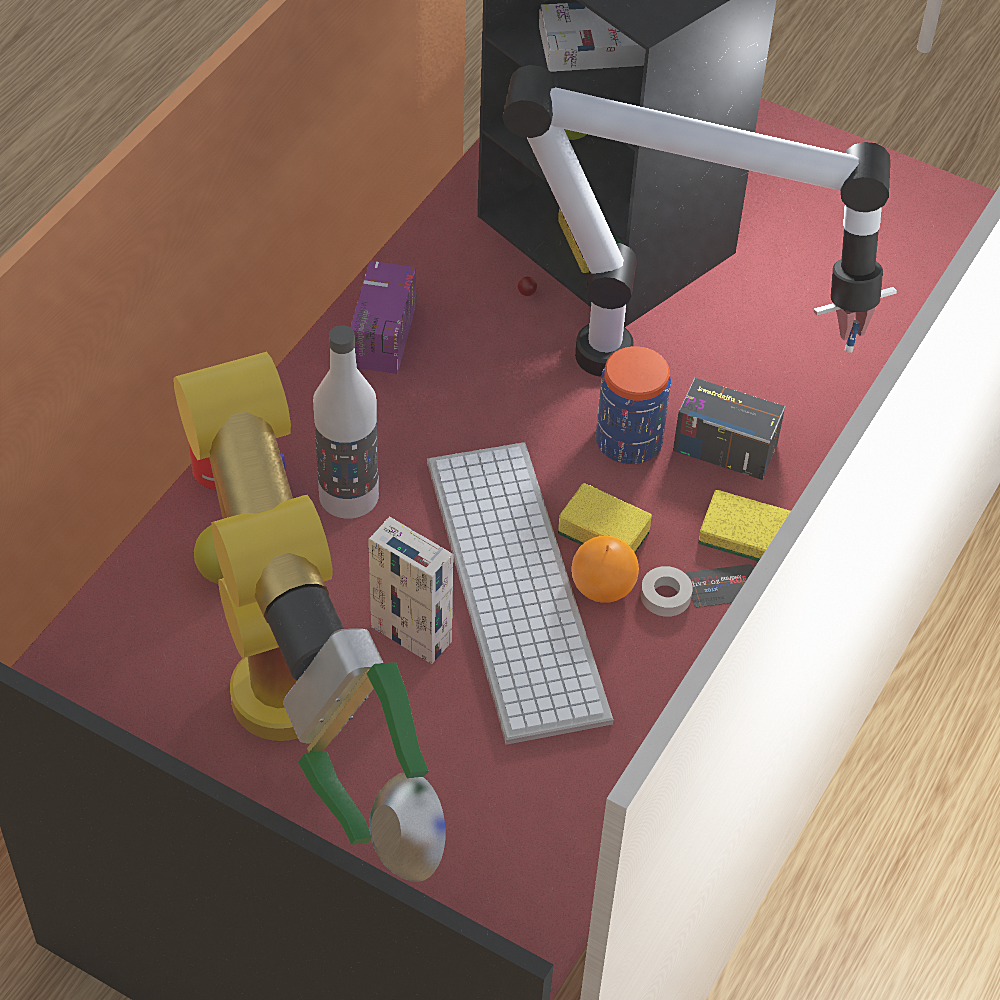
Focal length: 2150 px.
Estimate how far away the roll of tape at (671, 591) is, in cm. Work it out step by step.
True span ≈ 6.2 cm
Endpoints: (641, 587), (691, 595)
Span in the image = √((691 - 641)² + (595 - 587)²) = 51 px
Distance from the camera = focal length × true span / span in the image = 2150 × 6.2 / 51 = 261.4 cm
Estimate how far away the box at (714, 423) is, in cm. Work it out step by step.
True span ≈ 13.2 cm
Endpoints: (678, 412), (777, 444)
Span in the image = √((777 - 678)² + (444 - 412)²) = 104 px
Distance from the camera = focal length × true span / span in the image = 2150 × 13.2 / 104 = 272.9 cm
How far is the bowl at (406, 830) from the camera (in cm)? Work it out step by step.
True span ≈ 9.5 cm
Endpoints: (403, 878), (411, 778)
Span in the image = √((411 - 403)² + (878 - 778)²) = 100 px
Distance from the camera = focal length × true span / span in the image = 2150 × 9.5 / 100 = 204.2 cm
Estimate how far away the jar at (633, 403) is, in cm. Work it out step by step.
True span ≈ 15.5 cm
Endpoints: (627, 463), (639, 347)
Span in the image = √((639 - 627)² + (463 - 347)²) = 117 px
Distance from the camera = focal length × true span / span in the image = 2150 × 15.5 / 117 = 284.8 cm
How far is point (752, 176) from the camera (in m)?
3.120
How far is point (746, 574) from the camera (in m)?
2.674
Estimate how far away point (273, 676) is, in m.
2.441
